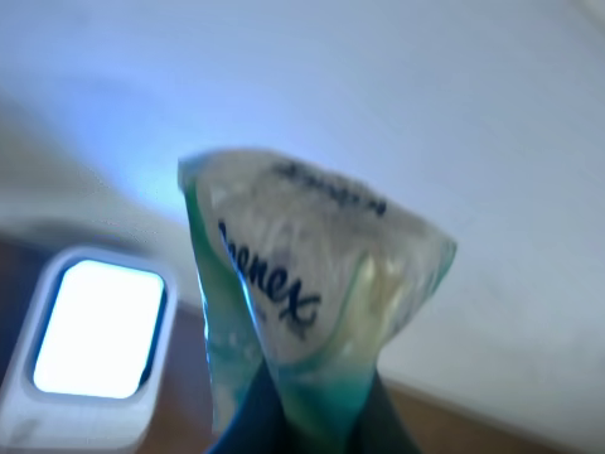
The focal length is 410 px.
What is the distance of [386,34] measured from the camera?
199 millimetres

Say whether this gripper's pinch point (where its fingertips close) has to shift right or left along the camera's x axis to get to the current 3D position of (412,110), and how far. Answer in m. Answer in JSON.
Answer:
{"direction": "right", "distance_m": 0.059}

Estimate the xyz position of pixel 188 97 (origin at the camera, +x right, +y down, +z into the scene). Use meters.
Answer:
(-0.066, -0.075, 0.240)

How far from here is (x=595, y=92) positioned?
0.669 feet

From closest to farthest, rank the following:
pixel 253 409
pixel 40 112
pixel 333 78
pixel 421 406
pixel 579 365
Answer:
pixel 253 409 < pixel 333 78 < pixel 40 112 < pixel 579 365 < pixel 421 406

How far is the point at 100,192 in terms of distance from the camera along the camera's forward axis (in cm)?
31.2

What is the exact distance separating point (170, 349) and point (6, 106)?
0.748ft

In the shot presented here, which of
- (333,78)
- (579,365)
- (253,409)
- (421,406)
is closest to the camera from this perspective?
(253,409)

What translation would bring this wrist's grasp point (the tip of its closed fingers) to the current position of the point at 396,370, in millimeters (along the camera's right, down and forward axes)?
(103, 126, 362)

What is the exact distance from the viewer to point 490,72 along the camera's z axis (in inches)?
8.02

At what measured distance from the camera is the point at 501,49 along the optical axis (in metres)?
0.196

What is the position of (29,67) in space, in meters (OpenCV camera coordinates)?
(-0.160, -0.094, 0.243)

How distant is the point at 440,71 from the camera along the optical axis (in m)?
0.208

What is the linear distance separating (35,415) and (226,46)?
0.833 ft

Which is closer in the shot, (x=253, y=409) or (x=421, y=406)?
(x=253, y=409)

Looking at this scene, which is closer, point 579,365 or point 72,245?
point 72,245

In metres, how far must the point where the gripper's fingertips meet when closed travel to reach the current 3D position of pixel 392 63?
0.170

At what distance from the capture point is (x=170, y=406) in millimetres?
348

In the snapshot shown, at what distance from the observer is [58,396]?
262 millimetres

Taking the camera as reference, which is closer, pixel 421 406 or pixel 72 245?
pixel 72 245

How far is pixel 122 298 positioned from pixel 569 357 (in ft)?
1.349

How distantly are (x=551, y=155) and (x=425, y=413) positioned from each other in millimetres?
364

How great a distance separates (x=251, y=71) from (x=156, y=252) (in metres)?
0.192

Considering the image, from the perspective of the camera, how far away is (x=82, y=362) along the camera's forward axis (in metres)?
0.273

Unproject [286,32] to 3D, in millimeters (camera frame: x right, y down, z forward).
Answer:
(-8, -98, 204)

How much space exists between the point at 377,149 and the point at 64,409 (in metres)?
0.257

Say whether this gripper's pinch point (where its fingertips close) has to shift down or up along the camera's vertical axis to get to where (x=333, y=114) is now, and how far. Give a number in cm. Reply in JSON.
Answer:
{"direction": "up", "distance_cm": 9.9}
